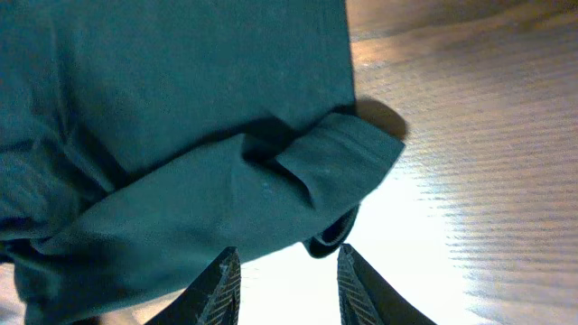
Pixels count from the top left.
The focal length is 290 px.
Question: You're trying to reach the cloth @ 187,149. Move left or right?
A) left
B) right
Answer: A

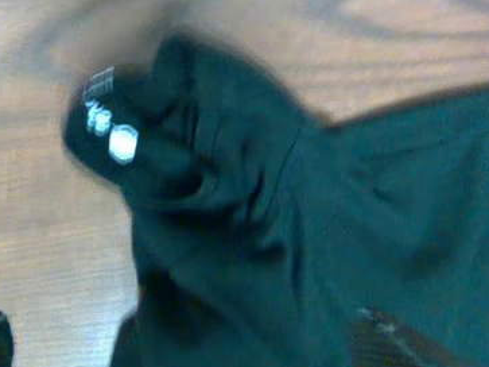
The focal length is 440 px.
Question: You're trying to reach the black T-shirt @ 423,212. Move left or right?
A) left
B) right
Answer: B

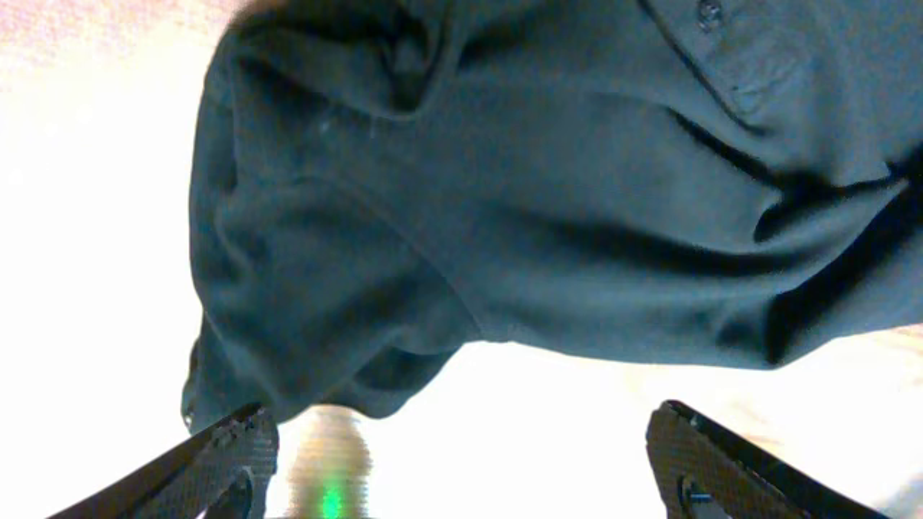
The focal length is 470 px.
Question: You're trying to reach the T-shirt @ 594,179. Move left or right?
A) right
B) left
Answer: A

